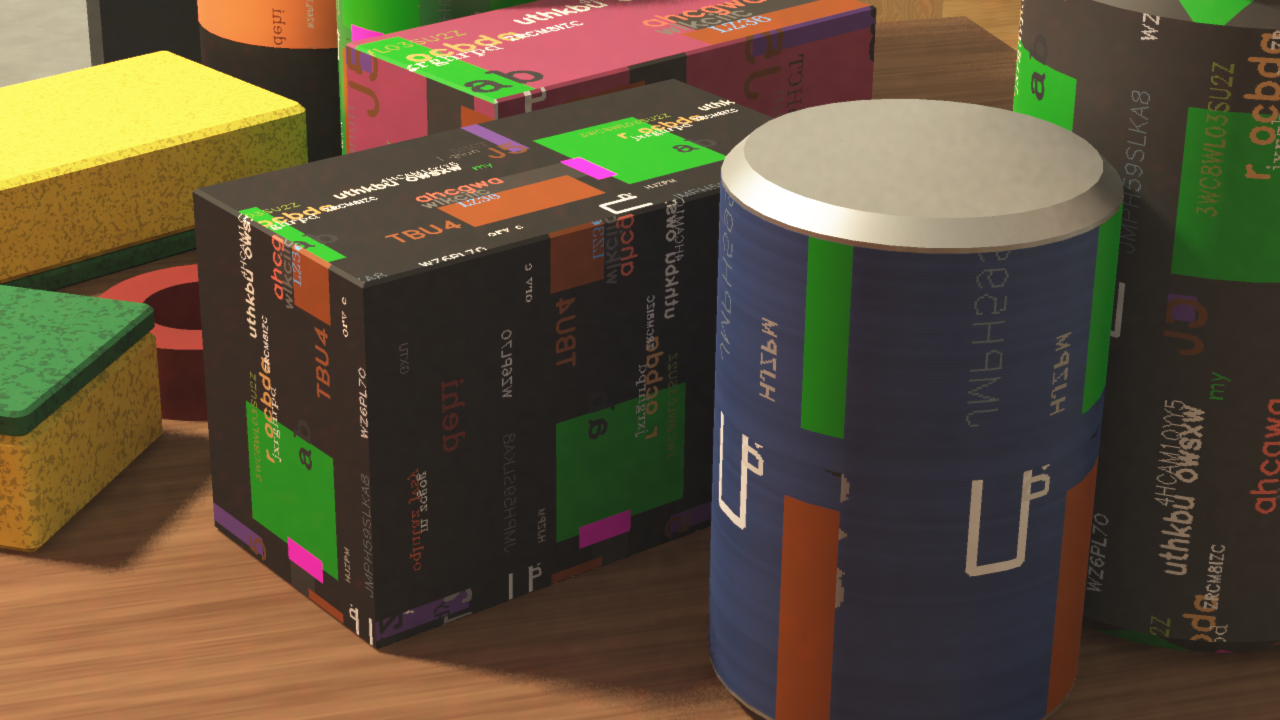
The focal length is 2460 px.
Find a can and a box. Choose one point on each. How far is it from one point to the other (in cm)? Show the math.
Can: pixel (907, 410), depth ~ 43.4 cm
Box: pixel (469, 354), depth ~ 49.1 cm
Offset in the image plane ~ 8.2 cm
Depth offset = 49.1 - 43.4 = 5.7 cm
Distance = sqrt(offset in the image plane**2 + depth offset**2) = sqrt(8.2**2 + 5.7**2) = 10.0 cm
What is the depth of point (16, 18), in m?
4.203
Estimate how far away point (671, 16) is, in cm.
65.4
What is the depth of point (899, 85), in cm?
85.2
